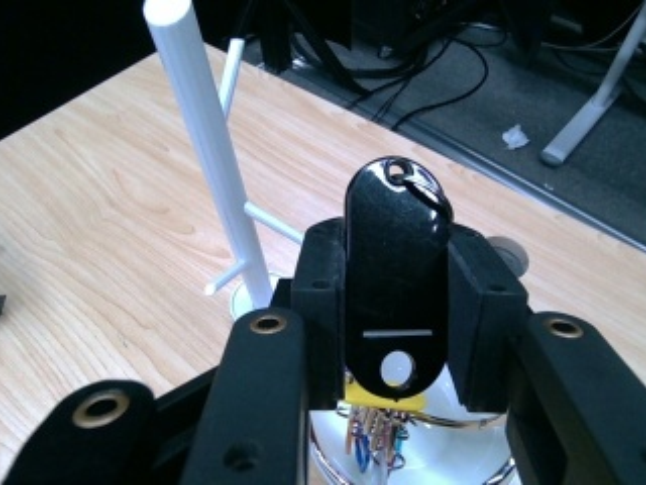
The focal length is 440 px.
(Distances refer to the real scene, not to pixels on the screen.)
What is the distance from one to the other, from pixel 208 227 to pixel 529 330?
15.95 inches

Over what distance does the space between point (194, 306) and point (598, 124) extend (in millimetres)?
1452

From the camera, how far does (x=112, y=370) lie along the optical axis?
36.7 cm

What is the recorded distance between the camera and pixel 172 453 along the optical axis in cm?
6.2

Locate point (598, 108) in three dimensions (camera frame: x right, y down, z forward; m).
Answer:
(0.888, -0.433, 1.345)

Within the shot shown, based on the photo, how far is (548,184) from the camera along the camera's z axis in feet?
4.045

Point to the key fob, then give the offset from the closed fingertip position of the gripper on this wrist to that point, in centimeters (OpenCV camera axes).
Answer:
(396, 271), offset (-0.1, 0.0, -1.7)

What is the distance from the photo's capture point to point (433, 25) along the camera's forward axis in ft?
5.060

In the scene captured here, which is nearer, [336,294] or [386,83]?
[336,294]

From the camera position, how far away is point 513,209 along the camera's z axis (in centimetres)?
42.6

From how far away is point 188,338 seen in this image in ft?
1.238

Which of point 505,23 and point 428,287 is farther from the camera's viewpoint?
point 505,23

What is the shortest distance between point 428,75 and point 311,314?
1.653 meters

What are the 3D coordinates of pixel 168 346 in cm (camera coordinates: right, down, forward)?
(-12.7, 8.6, 37.4)

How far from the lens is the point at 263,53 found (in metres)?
1.597

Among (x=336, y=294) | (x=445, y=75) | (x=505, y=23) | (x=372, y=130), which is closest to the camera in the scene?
(x=336, y=294)

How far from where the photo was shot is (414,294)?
95 millimetres

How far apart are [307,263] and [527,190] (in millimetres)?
1297
